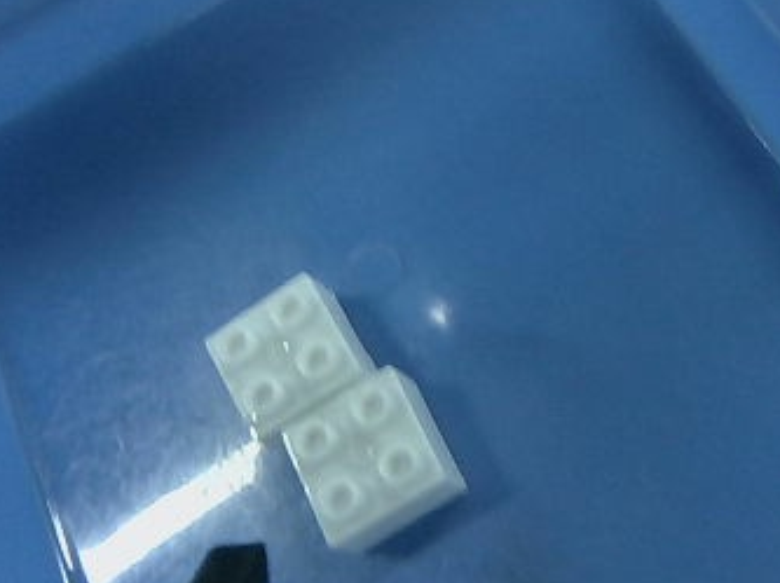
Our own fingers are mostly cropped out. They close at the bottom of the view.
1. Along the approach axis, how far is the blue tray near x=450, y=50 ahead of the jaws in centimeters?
Still 16.9 cm.
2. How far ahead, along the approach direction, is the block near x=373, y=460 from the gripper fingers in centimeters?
Close to 9.4 cm.
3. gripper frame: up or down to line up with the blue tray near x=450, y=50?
Move up.
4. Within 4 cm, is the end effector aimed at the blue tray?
no
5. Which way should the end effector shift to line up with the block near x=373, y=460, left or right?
Left, that's it.
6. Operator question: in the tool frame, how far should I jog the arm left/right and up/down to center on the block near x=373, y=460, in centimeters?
You'd move 4.5 cm to the left and 2.0 cm down.
